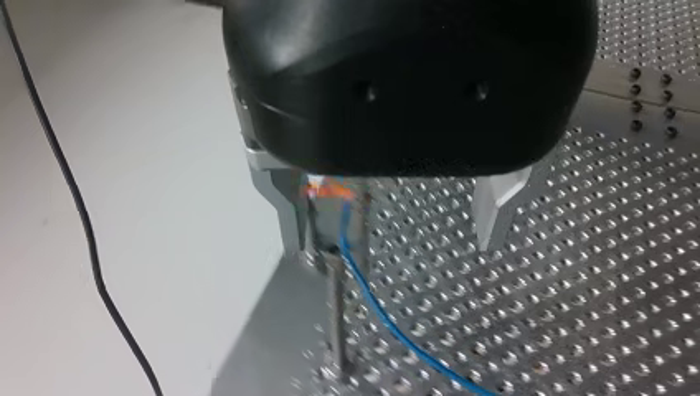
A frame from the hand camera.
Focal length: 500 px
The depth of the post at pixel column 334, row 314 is 26.8 centimeters.
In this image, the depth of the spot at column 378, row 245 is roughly 38.5 centimeters.
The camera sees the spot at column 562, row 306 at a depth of 35.2 centimeters.
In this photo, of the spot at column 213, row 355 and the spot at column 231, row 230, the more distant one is the spot at column 231, row 230.
